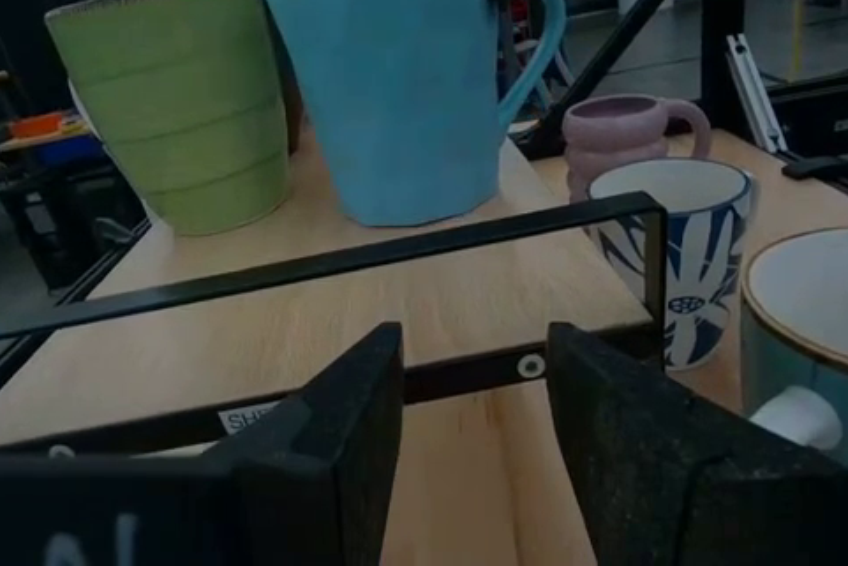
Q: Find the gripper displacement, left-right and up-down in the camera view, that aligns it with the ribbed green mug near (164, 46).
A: left: 4.5 in, up: 2.2 in
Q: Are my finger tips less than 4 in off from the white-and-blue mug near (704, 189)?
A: nope
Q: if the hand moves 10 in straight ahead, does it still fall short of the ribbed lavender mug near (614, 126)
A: yep
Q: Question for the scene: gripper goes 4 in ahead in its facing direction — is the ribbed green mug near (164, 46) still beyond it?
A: yep
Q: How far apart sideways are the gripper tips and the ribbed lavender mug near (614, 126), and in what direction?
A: right: 5.3 in
